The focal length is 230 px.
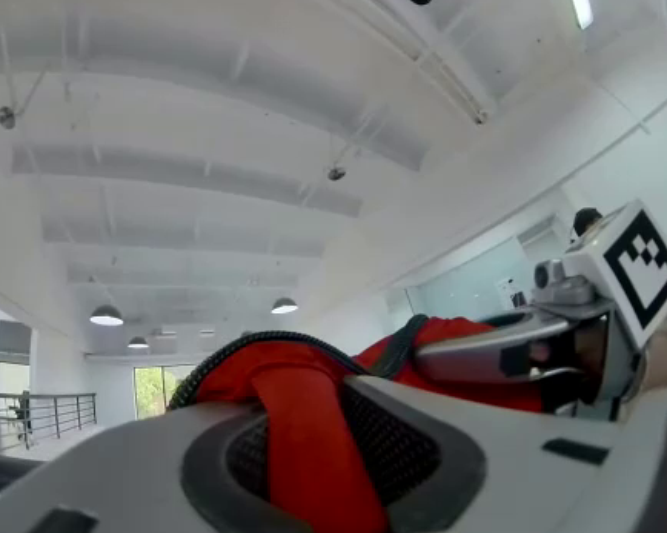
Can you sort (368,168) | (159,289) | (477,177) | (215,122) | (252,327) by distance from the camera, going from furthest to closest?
(252,327)
(159,289)
(368,168)
(477,177)
(215,122)

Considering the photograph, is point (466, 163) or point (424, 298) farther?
point (424, 298)

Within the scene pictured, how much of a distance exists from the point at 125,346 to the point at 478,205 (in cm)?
868.7

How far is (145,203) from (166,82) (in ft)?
6.84

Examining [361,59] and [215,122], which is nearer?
[361,59]

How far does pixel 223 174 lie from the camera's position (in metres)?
2.94

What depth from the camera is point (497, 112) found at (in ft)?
7.96

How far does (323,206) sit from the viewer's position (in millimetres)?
3950

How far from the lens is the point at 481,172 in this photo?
277.7 centimetres

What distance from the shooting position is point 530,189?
7.526 ft

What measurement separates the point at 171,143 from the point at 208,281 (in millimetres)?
3360

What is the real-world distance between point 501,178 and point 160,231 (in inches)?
210.72

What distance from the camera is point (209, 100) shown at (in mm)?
1861

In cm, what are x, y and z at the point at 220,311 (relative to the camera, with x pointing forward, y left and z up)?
(621.7, 325.0, -130.3)

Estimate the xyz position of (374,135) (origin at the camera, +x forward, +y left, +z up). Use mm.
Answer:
(2803, -549, 1724)

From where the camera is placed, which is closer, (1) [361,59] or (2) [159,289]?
(1) [361,59]

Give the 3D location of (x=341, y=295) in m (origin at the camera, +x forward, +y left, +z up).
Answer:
(5.174, -0.191, -0.657)

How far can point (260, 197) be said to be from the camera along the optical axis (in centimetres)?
336.1

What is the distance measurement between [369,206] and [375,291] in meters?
1.65

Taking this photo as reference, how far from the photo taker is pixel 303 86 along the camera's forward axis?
81.27 inches

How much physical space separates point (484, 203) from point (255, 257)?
419.7cm

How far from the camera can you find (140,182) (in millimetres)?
2461

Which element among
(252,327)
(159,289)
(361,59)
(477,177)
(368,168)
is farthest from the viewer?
(252,327)
